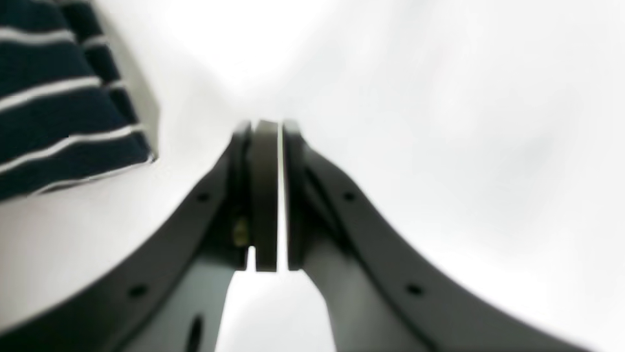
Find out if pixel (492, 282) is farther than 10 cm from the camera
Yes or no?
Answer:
Yes
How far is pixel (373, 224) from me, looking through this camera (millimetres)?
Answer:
76 mm
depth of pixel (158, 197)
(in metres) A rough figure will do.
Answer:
0.20 m
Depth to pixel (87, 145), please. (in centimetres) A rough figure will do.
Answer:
17 cm
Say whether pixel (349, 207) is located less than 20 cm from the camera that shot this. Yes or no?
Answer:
Yes
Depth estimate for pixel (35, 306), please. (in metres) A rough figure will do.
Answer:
0.20 m
